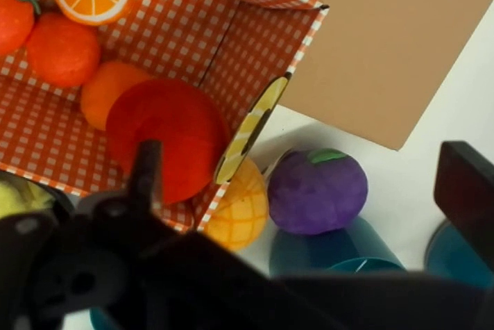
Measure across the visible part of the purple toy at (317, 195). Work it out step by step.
True size ≈ 7.0 cm
Opposite edges: (315, 148), (319, 234)
Size in the image = √((319 − 315)² + (234 − 148)²) = 86 px
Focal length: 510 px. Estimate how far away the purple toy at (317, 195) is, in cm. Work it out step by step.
Depth = focal length × true size / size in the image = 510 × 7.0 / 86 = 41.5 cm
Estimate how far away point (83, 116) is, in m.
0.390
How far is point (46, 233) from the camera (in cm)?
10.6
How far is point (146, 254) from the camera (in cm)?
9.3
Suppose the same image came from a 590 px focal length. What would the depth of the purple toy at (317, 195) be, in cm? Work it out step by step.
Depth = focal length × true size / size in the image = 590 × 7.0 / 86 = 48.0 cm
